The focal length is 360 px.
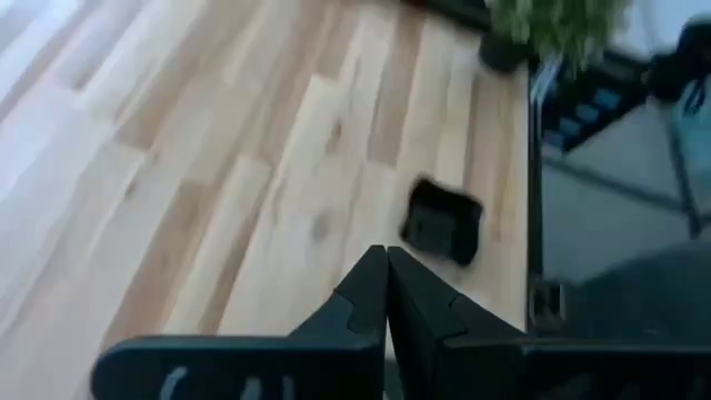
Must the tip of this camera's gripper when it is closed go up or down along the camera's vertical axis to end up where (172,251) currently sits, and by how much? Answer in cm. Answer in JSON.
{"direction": "down", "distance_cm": 2.8}

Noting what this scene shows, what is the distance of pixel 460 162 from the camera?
468mm

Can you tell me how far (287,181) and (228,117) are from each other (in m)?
0.10

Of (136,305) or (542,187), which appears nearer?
(136,305)

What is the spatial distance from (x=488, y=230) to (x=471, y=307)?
39.2 centimetres

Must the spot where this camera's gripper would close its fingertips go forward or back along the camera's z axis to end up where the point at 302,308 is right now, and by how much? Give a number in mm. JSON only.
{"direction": "forward", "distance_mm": 245}

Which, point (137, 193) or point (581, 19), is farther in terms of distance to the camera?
point (581, 19)

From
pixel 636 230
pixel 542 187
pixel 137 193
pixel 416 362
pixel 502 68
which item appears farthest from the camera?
pixel 636 230

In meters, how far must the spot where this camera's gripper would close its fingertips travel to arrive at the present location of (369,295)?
0.04

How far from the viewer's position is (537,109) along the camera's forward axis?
54.0cm

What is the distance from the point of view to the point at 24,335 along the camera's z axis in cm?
29.5

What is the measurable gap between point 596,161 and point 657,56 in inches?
52.64

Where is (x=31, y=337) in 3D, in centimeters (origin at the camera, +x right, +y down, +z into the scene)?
(-27.1, 11.1, 29.6)

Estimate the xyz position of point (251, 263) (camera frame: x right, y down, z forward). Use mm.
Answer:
(-106, 61, 359)

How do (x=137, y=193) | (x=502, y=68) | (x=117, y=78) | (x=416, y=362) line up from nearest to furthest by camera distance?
1. (x=416, y=362)
2. (x=137, y=193)
3. (x=117, y=78)
4. (x=502, y=68)

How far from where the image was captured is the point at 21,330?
0.30m

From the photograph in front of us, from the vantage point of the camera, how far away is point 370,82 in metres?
0.49

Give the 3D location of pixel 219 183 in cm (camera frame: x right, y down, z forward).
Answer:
(-14.8, -2.0, 38.3)

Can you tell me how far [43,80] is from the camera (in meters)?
0.38

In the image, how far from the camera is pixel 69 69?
1.291 ft

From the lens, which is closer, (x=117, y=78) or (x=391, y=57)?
(x=117, y=78)

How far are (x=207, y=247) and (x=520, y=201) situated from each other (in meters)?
0.38

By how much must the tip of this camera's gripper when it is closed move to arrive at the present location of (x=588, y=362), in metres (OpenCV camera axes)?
(0.013, -0.003, -0.074)

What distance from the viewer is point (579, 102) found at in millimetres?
642

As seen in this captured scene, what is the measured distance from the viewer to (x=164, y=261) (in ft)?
1.12

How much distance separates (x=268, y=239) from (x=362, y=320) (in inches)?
12.78

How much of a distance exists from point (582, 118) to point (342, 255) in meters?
0.56
